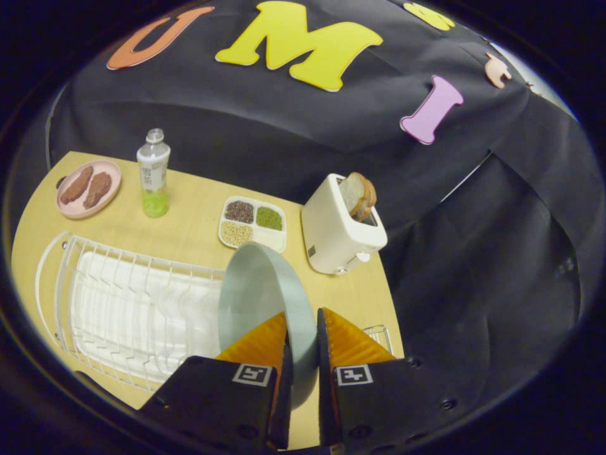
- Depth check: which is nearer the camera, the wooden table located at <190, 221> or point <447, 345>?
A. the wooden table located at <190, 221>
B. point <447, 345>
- A
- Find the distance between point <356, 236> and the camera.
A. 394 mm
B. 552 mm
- A
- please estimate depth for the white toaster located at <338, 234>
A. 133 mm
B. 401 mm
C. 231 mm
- B
